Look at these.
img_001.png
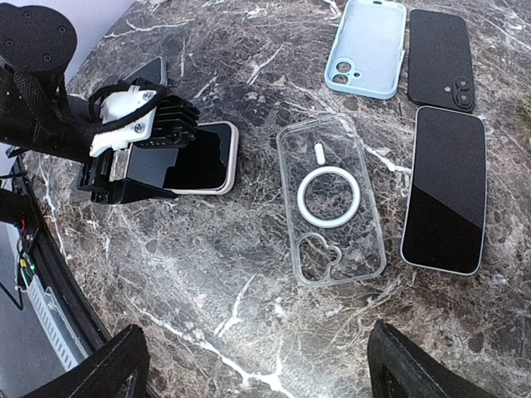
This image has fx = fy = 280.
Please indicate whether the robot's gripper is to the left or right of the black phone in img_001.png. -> left
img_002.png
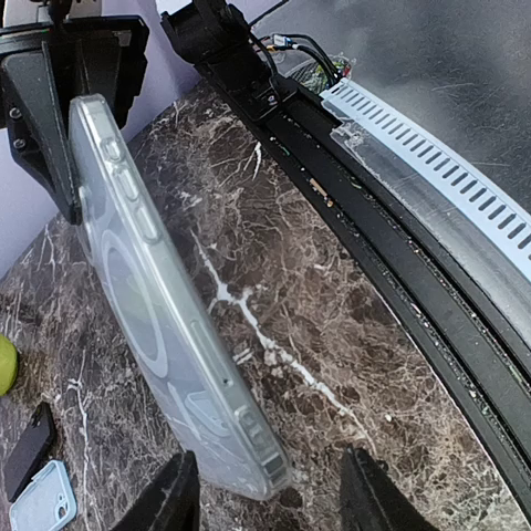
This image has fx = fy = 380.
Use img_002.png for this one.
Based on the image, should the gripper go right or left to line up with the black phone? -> left
